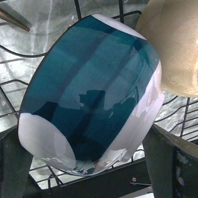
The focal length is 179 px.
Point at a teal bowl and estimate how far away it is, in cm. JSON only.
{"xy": [95, 82], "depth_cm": 8.6}
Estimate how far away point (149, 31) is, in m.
0.143
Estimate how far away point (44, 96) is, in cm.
8.7
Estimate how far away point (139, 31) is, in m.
0.155
